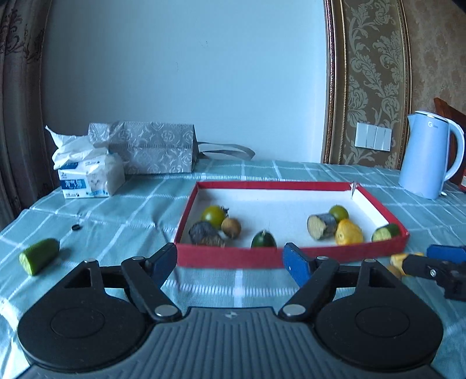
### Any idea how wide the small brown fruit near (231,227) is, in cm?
2.8 centimetres.

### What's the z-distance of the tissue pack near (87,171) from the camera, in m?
0.367 metres.

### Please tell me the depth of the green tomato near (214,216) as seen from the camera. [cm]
29.3 centimetres.

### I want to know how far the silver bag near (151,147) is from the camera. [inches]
19.6 inches.

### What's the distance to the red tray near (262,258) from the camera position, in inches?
8.9 inches.

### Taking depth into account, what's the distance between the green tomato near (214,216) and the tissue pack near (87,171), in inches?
11.2 inches.

